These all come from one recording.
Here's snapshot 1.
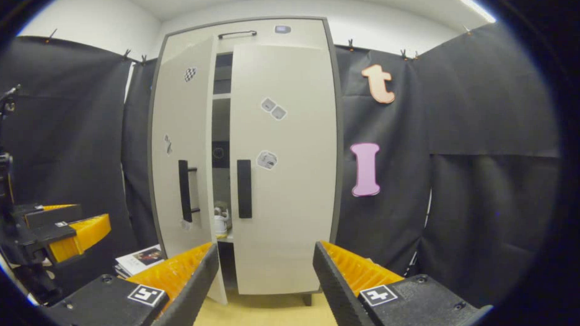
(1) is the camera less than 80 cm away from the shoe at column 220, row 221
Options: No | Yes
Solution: Yes
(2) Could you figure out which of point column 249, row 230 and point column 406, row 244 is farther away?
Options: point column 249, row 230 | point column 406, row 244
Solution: point column 406, row 244
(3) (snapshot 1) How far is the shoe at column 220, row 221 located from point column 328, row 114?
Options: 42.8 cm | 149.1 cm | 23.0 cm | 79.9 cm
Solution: 42.8 cm
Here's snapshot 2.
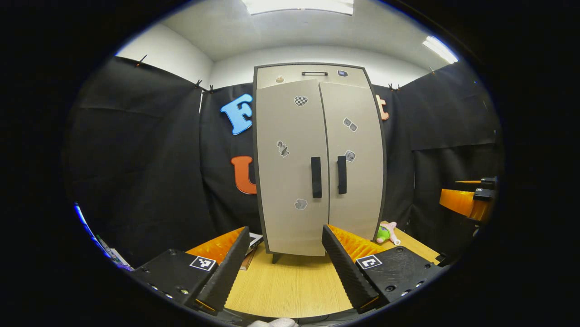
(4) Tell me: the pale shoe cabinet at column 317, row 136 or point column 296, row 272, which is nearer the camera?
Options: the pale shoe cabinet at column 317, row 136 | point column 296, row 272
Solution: the pale shoe cabinet at column 317, row 136
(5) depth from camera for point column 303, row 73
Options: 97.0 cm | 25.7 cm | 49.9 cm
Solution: 49.9 cm
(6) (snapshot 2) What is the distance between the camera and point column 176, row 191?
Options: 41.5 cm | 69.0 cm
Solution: 69.0 cm
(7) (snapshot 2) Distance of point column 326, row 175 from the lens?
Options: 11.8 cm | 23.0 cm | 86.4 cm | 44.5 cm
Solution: 44.5 cm
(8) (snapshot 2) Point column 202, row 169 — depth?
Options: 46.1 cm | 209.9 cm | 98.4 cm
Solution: 98.4 cm
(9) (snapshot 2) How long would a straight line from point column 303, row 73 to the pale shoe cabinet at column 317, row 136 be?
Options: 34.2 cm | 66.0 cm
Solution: 34.2 cm
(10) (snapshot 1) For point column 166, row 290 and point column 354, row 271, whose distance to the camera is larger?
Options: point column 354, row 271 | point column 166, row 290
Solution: point column 354, row 271
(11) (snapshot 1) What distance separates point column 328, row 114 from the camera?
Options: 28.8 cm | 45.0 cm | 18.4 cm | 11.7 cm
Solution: 45.0 cm
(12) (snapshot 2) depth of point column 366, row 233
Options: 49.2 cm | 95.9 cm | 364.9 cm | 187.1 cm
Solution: 49.2 cm
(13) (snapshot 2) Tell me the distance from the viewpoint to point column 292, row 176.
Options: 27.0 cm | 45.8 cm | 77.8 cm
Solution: 45.8 cm
